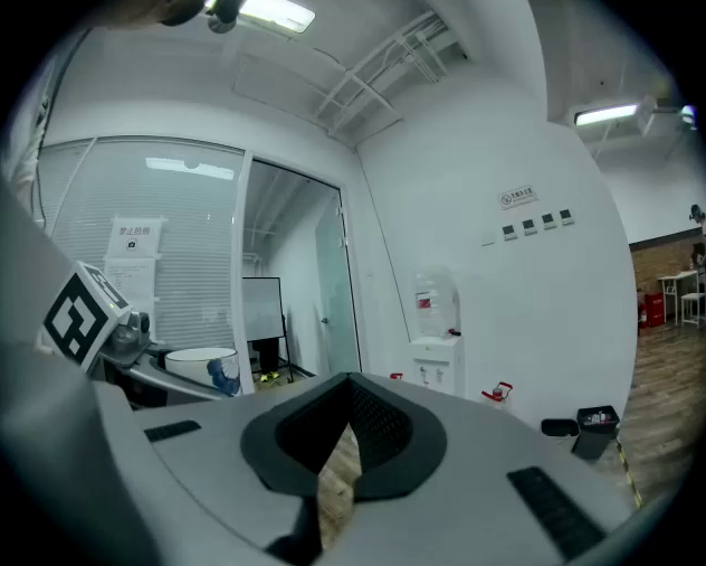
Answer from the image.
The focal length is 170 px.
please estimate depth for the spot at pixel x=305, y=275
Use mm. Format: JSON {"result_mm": 2565}
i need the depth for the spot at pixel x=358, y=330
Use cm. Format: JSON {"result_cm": 138.7}
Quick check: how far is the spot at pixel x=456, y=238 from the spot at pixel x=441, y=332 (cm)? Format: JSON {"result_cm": 66.0}
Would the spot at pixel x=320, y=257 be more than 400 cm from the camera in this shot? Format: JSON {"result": false}
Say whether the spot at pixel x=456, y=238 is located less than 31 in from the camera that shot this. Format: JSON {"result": false}
